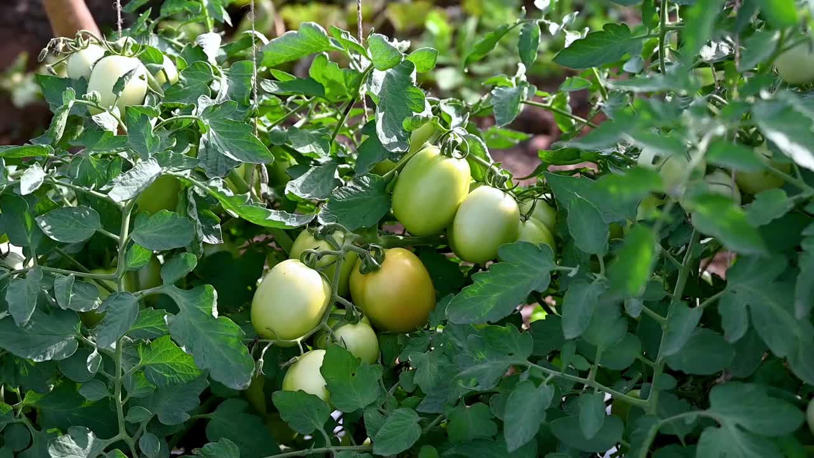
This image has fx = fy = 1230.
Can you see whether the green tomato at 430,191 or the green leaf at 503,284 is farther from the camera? It's the green tomato.
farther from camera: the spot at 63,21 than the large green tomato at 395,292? Yes
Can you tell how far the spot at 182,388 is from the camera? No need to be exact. 34 inches from the camera.
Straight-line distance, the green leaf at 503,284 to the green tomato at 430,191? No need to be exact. About 6 inches, straight-line.
